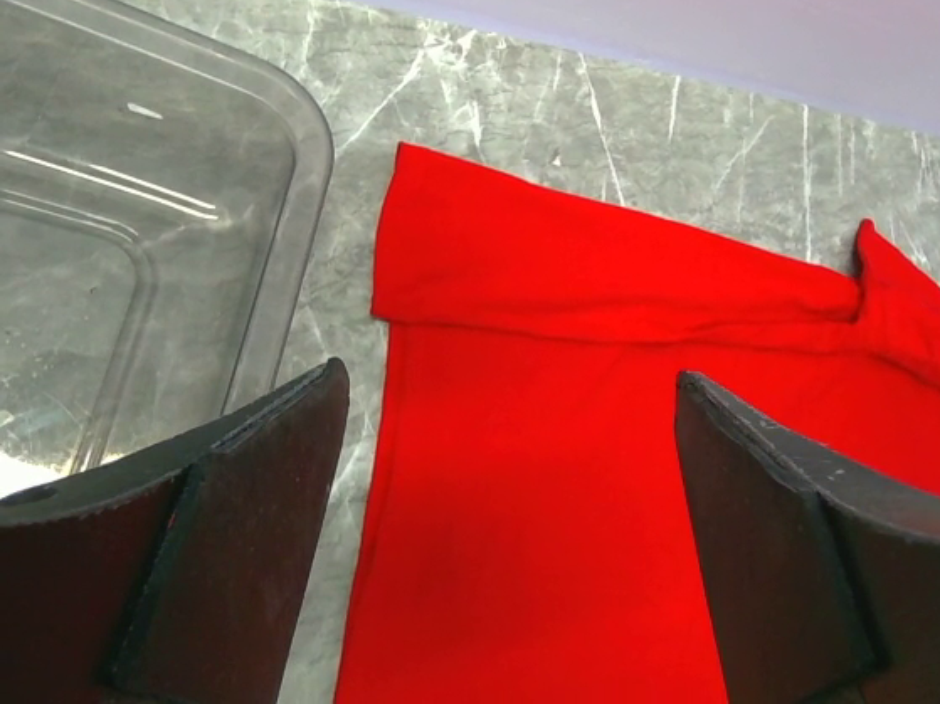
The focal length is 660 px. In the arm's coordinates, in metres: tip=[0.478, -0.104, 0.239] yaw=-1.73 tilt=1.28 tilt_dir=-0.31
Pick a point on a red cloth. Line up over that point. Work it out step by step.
Red cloth: at (528, 570)
Where the gripper would land: (327, 473)
Offset right in the image ~ 0.116 m
Offset up in the image ~ -0.045 m
Image right, in the arm's axes = (cos(yaw), sin(yaw)) = (cos(-1.73), sin(-1.73)) = (-0.159, -0.987)
Image up, in the arm's axes = (-sin(yaw), cos(yaw)) = (0.987, -0.159)
Move = offset right * image right + offset up * image up = 0.116 * (-0.159, -0.987) + (-0.045) * (0.987, -0.159) = (-0.063, -0.107) m
New position = tip + move = (0.478, -0.104) + (-0.063, -0.107) = (0.415, -0.211) m
Length of the move = sqrt((-0.063)**2 + (-0.107)**2) = 0.124 m
Lined up to begin with (within 0.02 m)? 0.124 >= 0.02, so no
